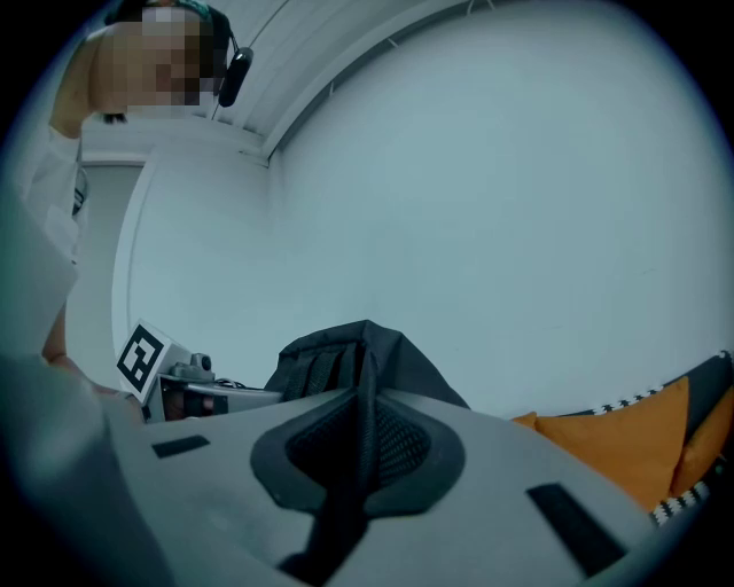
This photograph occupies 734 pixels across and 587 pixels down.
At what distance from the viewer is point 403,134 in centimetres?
58.0

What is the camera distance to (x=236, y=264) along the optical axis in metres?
0.901

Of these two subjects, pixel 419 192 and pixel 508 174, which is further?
pixel 419 192

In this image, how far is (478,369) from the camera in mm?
458

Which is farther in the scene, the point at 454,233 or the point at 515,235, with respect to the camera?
the point at 454,233

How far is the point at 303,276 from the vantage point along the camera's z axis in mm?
943

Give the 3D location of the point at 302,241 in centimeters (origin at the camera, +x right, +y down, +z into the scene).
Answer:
(-38.1, -30.2, 95.0)

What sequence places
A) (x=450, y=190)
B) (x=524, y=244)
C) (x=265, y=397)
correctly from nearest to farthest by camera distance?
(x=265, y=397) → (x=524, y=244) → (x=450, y=190)

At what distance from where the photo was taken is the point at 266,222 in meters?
1.080

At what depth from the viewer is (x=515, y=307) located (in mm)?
404

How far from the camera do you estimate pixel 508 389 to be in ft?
1.288

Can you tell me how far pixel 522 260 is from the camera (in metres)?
0.390

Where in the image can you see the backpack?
[350,344]

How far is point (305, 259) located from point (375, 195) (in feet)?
1.674

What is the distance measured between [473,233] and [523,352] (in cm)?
38.5

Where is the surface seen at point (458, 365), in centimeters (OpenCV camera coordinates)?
(29.2, 23.3, 50.0)

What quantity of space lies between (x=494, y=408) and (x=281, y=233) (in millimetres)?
1395

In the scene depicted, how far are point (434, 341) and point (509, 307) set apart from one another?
0.260m
